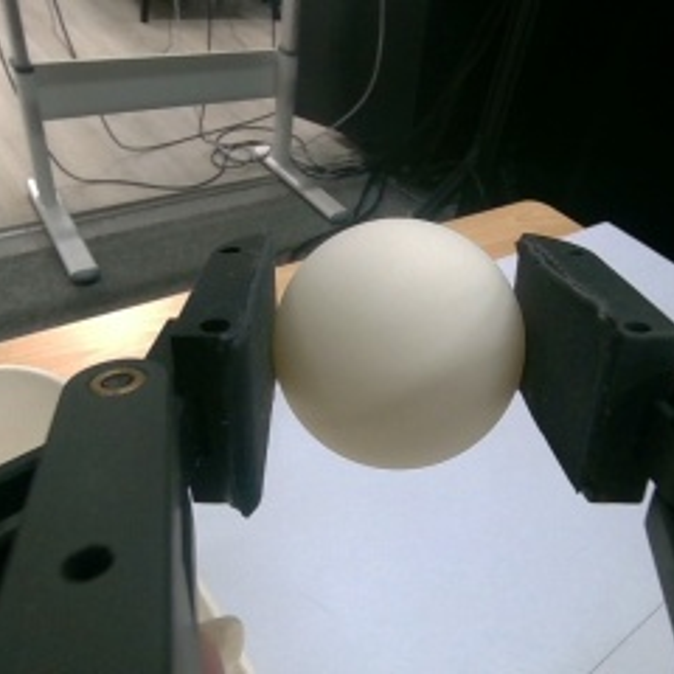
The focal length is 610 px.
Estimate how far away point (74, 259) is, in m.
1.554
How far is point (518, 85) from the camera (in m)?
1.556
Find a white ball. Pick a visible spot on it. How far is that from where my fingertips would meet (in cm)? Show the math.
Where the fingertips would meet: pixel (382, 310), depth ~ 10.8 cm
White ball: pixel (400, 346), depth ~ 9.9 cm
Forward = object depth - fingertip depth = 9.9 - 10.8 = -0.9 cm
Right of the fingertips ~ 0.2 cm
Down from the fingertips ~ 0.6 cm
Distance = sqrt(forward**2 + right**2 + down**2) = sqrt((-0.9)**2 + 0.2**2 + 0.6**2) = 1.1 cm
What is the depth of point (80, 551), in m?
0.053
